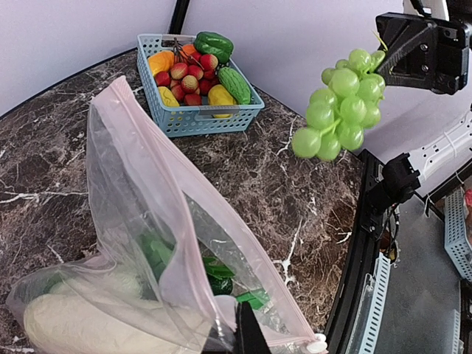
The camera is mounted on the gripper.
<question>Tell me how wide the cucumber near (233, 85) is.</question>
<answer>The cucumber near (233, 85) has a width of 42 mm.</answer>
